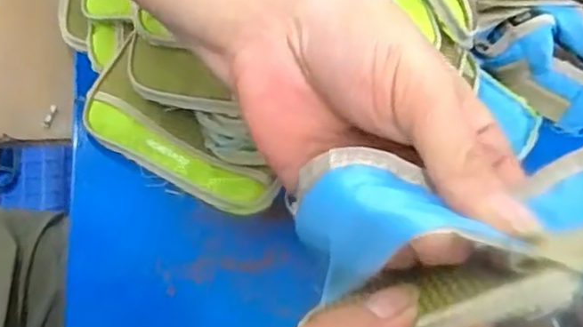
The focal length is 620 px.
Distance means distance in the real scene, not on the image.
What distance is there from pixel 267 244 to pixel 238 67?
0.27 meters

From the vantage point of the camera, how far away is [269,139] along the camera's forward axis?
26.1 cm

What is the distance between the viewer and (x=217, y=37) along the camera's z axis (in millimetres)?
265

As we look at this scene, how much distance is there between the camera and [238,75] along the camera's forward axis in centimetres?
26.1

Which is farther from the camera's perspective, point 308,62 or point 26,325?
point 26,325

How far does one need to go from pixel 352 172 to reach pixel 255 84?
58 mm

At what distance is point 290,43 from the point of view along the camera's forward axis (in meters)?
0.25

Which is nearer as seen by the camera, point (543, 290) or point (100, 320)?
point (543, 290)

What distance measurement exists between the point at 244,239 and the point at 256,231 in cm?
1.2

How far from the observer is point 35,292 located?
0.49m

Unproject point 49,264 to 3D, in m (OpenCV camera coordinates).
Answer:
(-0.204, 0.084, 0.499)

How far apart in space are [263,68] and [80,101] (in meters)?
0.36

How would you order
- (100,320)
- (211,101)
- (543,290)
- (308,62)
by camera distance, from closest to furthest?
1. (543,290)
2. (308,62)
3. (100,320)
4. (211,101)

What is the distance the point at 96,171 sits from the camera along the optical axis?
530 millimetres

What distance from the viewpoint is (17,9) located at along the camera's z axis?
27.25 inches

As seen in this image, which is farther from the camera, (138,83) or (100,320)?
(138,83)

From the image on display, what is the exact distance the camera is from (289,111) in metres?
0.26

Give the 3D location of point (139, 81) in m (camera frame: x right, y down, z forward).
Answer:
(-0.130, -0.070, 0.526)

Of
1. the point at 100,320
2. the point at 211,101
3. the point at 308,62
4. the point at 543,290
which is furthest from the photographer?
the point at 211,101

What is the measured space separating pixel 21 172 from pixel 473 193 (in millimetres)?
807

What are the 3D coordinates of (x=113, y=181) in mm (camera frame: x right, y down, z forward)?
(-155, 15, 527)

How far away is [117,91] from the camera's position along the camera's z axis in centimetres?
54.8

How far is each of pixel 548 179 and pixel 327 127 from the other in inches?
3.26
